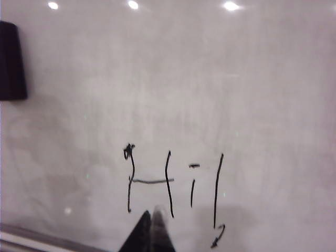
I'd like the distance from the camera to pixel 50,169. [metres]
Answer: About 0.434 m from the camera.
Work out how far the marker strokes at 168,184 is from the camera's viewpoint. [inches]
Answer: About 15.0 in.
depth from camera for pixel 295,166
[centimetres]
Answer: 32.7 cm or so.
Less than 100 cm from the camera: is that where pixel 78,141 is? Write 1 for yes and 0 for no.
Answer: 1
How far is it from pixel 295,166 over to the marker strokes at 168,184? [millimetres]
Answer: Roughly 187 mm.
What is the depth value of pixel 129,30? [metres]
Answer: 0.352 m.
